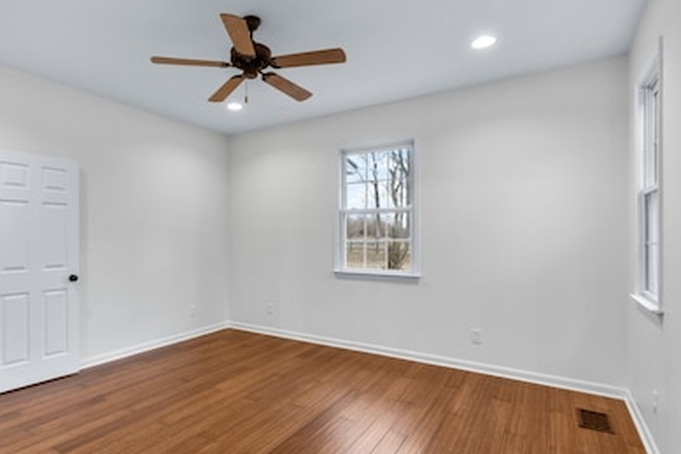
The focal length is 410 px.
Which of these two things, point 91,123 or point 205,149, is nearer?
point 91,123

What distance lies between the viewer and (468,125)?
13.9 ft

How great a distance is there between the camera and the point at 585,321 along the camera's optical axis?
3.78m

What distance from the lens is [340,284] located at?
15.6 feet

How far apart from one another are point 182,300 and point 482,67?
154 inches

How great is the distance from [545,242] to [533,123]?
3.41 feet

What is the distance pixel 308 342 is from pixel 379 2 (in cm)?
356

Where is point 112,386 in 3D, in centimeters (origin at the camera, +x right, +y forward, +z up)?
(-195, 313, -136)

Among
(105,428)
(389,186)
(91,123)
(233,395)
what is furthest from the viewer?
(389,186)

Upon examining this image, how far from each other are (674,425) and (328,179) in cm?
346

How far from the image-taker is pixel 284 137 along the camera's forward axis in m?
5.12

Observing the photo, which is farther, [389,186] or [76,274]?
[389,186]

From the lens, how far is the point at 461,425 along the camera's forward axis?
2.94 m

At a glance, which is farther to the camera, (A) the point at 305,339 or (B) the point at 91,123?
(A) the point at 305,339

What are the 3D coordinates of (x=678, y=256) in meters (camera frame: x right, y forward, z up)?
(1.54, 2.29, -0.15)

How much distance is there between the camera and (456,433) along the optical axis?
2802 millimetres

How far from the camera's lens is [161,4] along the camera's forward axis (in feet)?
7.97

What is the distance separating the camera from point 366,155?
4.82m

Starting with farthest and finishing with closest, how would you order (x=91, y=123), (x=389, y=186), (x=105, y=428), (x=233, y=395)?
1. (x=389, y=186)
2. (x=91, y=123)
3. (x=233, y=395)
4. (x=105, y=428)

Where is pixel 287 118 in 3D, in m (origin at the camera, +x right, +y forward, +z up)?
(-0.69, 4.90, 1.27)

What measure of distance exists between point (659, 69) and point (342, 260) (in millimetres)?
3014

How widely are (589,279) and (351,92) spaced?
2.61m

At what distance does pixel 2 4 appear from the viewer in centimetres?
224
